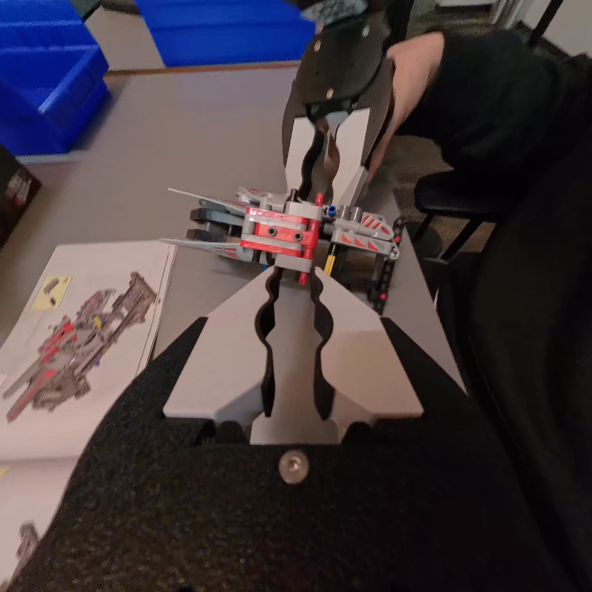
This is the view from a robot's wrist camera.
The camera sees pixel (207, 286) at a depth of 9.4 in.
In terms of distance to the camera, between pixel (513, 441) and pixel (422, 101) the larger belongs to pixel (422, 101).
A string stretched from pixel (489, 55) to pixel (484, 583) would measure 13.5 in.
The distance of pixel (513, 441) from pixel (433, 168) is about 66.7 in.
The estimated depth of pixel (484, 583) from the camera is 1.5 in.
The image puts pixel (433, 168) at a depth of 57.9 in.
